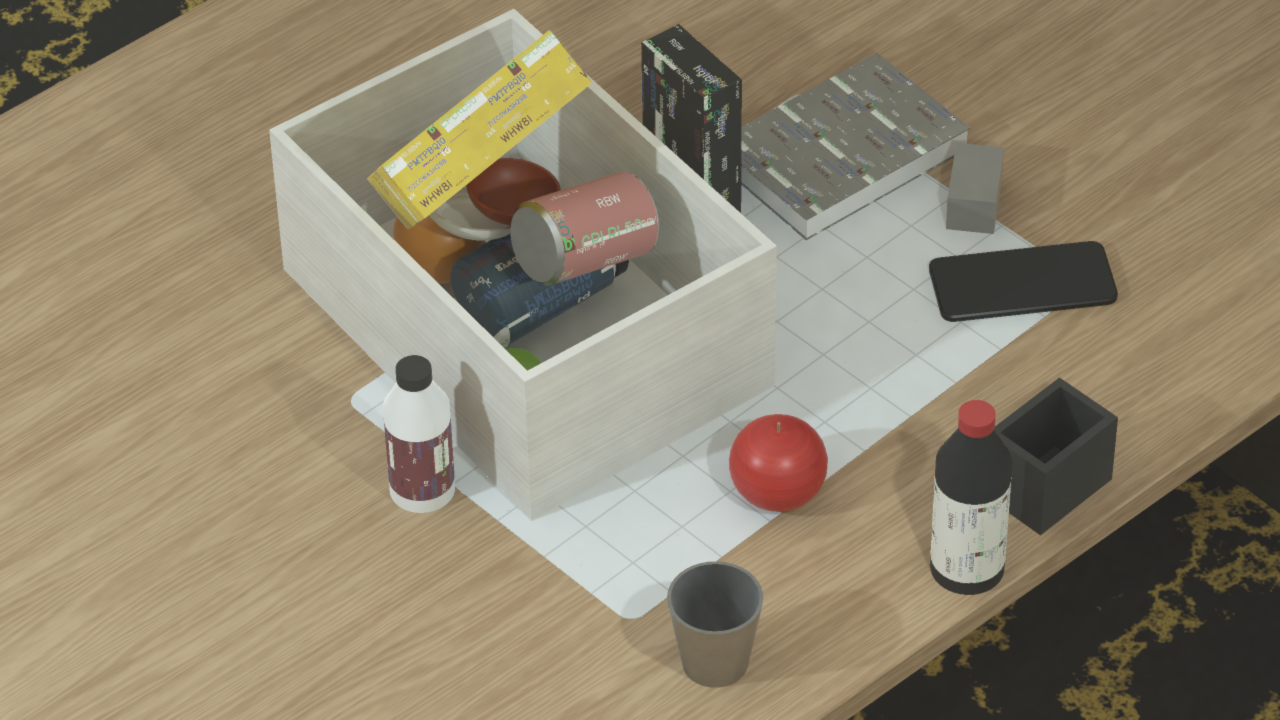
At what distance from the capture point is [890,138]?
3.86m

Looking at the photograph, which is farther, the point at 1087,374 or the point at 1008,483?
the point at 1087,374

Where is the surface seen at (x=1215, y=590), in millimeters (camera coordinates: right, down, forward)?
(617, 247, 4549)

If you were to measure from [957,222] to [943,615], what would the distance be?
45.6 centimetres

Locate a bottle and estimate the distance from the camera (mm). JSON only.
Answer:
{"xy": [418, 438], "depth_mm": 3521}

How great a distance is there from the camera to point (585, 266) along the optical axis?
359.7cm

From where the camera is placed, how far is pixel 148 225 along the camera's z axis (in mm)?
3835

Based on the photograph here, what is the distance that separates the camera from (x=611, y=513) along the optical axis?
3.58 metres

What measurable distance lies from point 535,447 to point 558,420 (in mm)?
30

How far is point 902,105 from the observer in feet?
12.78

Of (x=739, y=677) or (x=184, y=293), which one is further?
(x=184, y=293)

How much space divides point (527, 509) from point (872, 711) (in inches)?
37.75

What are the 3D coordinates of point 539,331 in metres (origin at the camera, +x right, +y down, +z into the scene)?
(-0.088, -0.025, 3.731)

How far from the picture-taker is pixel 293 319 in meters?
3.75

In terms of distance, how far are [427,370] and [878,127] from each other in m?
0.59

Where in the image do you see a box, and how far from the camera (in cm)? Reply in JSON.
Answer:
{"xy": [479, 130], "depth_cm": 353.4}

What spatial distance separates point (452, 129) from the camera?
353.1 cm

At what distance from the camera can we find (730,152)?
148.17 inches
